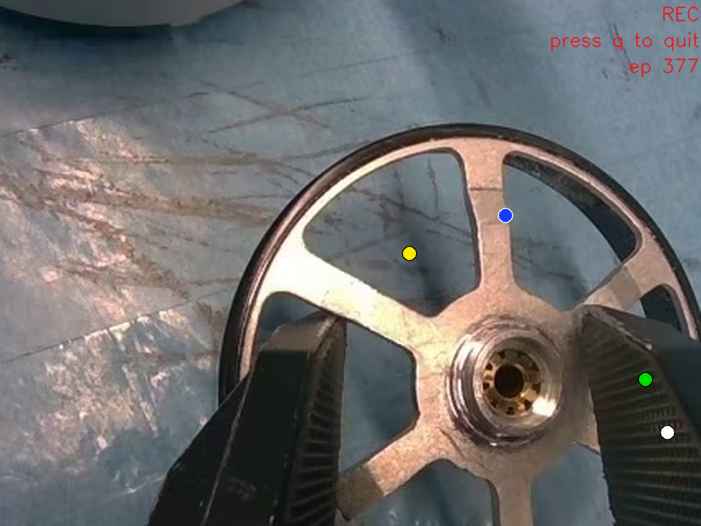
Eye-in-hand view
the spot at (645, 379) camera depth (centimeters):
7.8
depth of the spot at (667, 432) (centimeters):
7.2
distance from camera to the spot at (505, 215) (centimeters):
11.5
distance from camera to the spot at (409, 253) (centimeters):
13.3
